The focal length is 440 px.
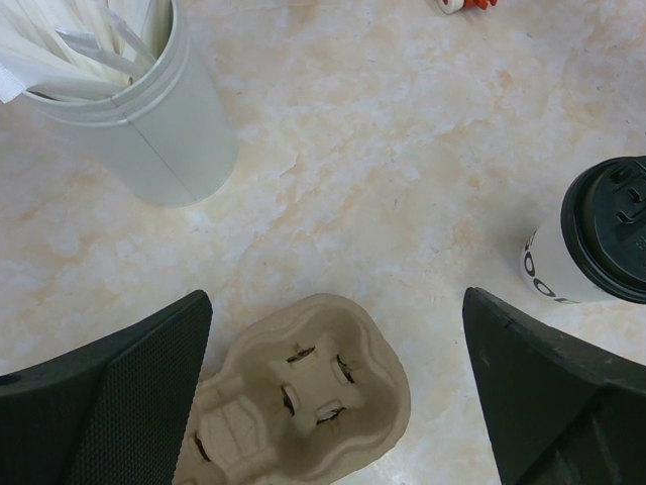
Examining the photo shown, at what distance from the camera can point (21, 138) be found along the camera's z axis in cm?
40.1

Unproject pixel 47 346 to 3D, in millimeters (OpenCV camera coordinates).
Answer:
(-217, 82, 349)

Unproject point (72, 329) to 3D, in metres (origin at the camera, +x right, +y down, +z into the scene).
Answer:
(-0.200, 0.070, 0.352)

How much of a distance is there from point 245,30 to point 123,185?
0.625ft

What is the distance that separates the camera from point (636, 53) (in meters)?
0.409

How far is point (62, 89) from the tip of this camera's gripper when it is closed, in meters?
0.162

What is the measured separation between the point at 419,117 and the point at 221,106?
176 millimetres

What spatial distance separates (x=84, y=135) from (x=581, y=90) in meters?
0.417

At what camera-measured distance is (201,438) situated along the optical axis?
26.1cm

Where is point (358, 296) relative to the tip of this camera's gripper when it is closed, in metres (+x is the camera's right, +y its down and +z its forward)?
(0.025, 0.024, 0.203)

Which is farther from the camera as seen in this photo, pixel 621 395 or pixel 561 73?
pixel 561 73

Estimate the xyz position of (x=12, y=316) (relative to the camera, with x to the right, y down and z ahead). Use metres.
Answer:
(-0.250, 0.060, 0.356)

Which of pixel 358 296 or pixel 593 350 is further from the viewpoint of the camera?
pixel 358 296

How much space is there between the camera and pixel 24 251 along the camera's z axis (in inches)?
14.61

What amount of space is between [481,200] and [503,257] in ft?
0.170

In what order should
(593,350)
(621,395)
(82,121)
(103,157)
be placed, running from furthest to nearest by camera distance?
(103,157) > (82,121) > (593,350) > (621,395)

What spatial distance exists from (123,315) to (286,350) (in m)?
0.149

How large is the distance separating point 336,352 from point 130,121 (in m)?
0.197

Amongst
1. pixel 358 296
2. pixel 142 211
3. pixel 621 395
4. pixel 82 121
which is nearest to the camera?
pixel 621 395

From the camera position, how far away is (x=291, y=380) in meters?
0.303

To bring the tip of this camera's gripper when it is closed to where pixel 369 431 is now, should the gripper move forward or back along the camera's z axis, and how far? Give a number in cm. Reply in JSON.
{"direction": "forward", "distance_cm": 11.2}

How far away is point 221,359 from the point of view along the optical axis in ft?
1.119

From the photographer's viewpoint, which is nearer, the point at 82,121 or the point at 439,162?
the point at 82,121

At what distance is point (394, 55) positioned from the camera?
0.415 m

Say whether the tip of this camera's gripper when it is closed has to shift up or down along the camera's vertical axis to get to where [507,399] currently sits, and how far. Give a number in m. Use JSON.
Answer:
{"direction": "down", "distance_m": 0.021}

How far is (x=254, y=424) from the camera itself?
259 millimetres

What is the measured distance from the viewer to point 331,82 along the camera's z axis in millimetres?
409
